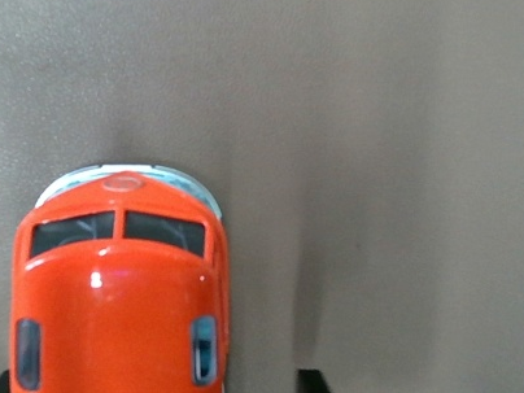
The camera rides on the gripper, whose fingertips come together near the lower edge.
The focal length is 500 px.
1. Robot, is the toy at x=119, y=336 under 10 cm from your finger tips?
yes
